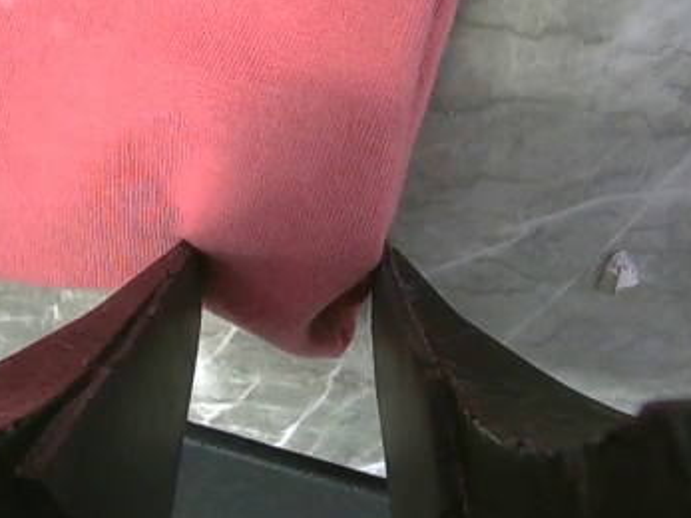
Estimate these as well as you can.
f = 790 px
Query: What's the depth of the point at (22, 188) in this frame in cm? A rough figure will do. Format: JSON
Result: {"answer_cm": 15}
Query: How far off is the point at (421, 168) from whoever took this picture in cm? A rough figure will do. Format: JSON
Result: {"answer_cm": 14}
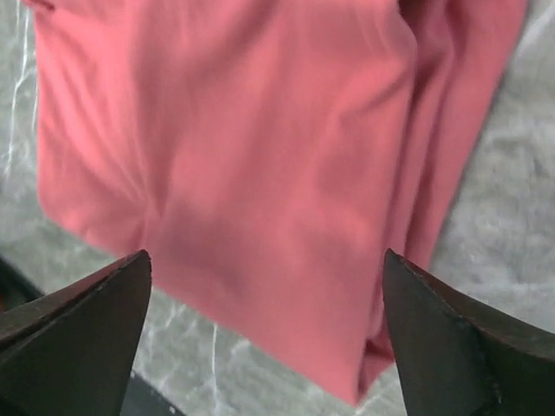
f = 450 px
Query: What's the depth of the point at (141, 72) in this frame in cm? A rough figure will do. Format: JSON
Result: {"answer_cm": 22}
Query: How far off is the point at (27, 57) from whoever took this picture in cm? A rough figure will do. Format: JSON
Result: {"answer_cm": 35}
